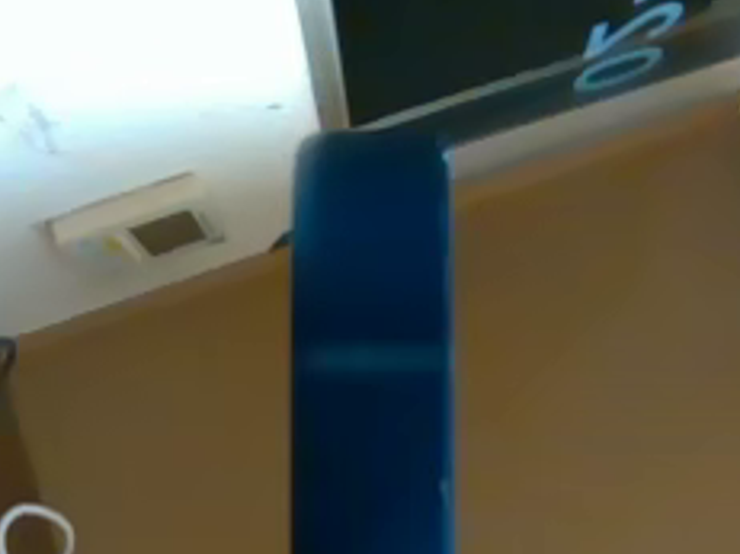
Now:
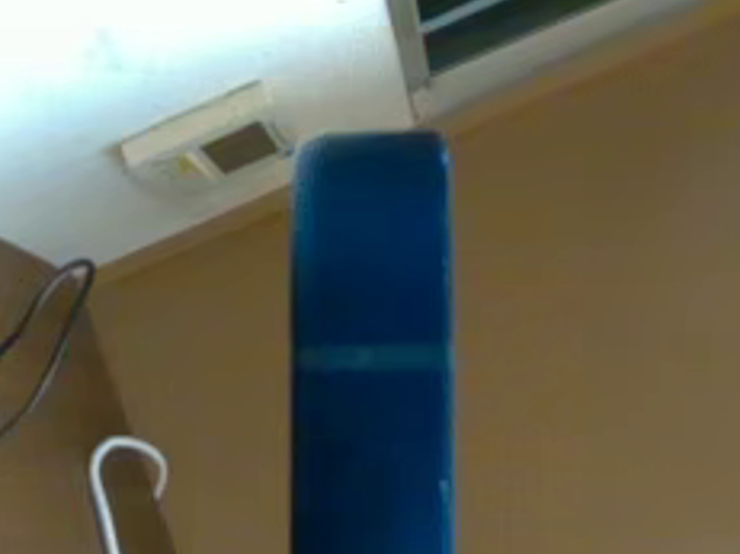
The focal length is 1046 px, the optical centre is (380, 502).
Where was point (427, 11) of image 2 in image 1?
[358, 117]
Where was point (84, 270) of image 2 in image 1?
[7, 348]
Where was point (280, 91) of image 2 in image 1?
[211, 183]
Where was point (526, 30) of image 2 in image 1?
[450, 144]
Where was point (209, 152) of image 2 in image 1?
[138, 234]
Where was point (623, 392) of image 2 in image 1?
[524, 491]
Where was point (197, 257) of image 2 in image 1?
[118, 333]
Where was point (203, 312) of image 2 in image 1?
[121, 387]
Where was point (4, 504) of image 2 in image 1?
out of view
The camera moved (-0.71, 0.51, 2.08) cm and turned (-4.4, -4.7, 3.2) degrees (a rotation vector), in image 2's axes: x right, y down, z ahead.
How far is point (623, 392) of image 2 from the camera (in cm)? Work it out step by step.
Match in image 1: (524, 491)
Lens distortion: small
Corrected for the turn = (524, 491) rotated by (4.4, 4.7, -3.2) degrees = (610, 399)
Disparity in x = 610 - 623 = -13 px
Pixels from centre = 610 - 380 = 230 px
Depth = (focal length × move right - pixels from centre × move ahead) / disparity = (1046 × (-0.71) - 230 × 2.08) / (-13) = (-742.66 - 478.4) / (-13) = -1221.06 / (-13) = 93.9 cm
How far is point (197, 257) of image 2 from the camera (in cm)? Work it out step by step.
Match in image 1: (118, 333)
Lens distortion: small
Corrected for the turn = (118, 333) rotated by (4.4, 4.7, -3.2) degrees = (193, 266)
Disparity in y = 266 - 257 = 9 px, too small to triangulate
Depth ≈ 101.4 cm
